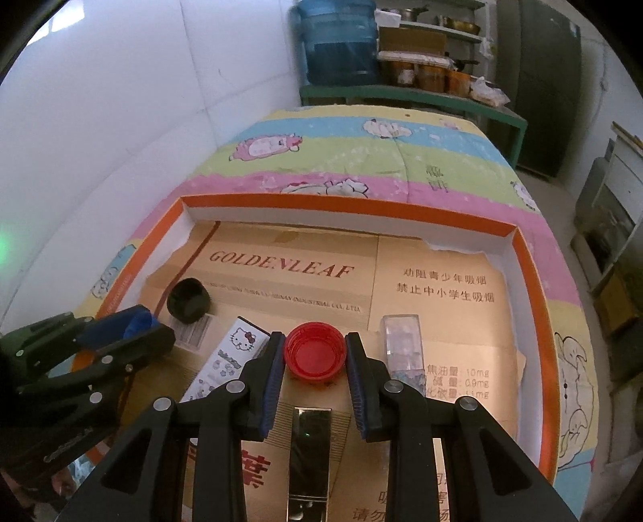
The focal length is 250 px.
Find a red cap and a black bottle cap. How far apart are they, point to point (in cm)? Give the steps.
Red cap: at (316, 347), depth ≈ 12.2 cm
Black bottle cap: at (188, 300), depth ≈ 15.0 cm
Offset in the image plane ≈ 8.8 cm
Depth offset = 15.0 - 12.2 = 2.8 cm
Straight-line distance = √(offset in the image plane² + depth offset²) = √(8.8² + 2.8²) = 9.2 cm
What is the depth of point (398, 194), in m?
0.228
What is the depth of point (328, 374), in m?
0.113
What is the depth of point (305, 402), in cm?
11.8
